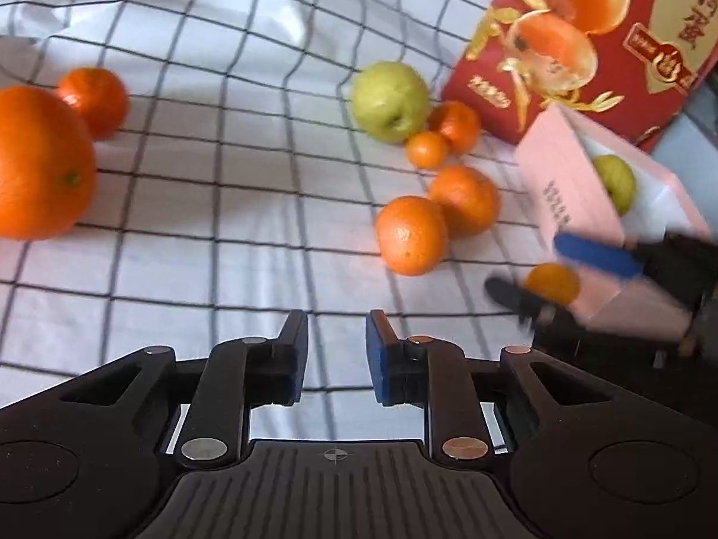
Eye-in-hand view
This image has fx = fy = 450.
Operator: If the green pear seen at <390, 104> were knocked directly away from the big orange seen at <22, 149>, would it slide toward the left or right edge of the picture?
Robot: right
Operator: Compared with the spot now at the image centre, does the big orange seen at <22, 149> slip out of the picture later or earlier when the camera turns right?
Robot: earlier
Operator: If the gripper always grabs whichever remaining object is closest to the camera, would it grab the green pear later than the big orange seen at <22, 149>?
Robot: yes
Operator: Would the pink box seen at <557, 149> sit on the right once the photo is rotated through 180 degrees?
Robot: no
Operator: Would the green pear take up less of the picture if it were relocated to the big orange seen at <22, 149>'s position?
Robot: no
